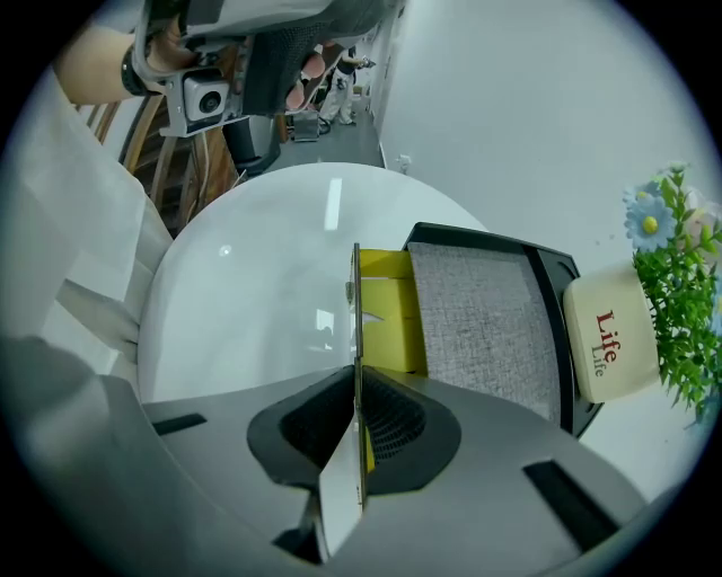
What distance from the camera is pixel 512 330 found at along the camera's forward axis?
0.352 feet

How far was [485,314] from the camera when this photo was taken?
111mm

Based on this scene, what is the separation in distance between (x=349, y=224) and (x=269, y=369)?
0.605ft

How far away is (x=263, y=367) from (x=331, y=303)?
0.292 ft

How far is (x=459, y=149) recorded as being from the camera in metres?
0.45

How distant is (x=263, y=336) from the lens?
0.482 feet

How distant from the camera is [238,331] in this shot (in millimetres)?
146

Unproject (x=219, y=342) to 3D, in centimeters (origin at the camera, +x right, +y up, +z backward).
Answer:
(-14.4, -5.6, -13.9)

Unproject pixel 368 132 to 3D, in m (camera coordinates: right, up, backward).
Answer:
(0.098, 2.173, -1.901)

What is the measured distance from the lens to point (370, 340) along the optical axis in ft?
0.49

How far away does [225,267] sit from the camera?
0.555 feet

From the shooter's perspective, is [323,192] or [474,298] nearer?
[474,298]

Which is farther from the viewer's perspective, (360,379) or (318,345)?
(318,345)

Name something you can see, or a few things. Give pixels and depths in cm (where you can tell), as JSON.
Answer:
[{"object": "flower pot", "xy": [608, 338]}, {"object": "drawer", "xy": [390, 310], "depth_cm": 16.2}, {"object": "dressing table", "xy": [486, 326], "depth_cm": 10.7}]

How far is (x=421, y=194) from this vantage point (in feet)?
0.84

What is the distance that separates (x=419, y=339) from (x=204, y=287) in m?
0.24

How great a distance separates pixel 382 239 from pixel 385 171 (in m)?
0.16

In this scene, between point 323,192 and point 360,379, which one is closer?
point 360,379
